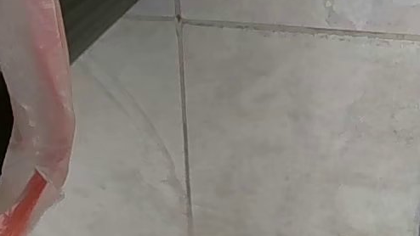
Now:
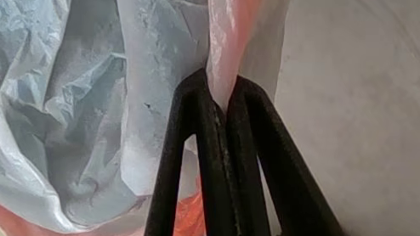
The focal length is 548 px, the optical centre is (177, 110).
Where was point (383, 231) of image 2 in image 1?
out of view
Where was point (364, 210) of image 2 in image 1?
out of view
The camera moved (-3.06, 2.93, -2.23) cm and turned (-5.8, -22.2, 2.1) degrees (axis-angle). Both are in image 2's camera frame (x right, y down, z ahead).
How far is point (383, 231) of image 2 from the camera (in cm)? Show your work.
Match in image 1: out of view, so can't triangulate
Depth by eye ≈ 50.8 cm
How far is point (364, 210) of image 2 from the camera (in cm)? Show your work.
Match in image 1: out of view, so can't triangulate
Depth by eye ≈ 50.6 cm
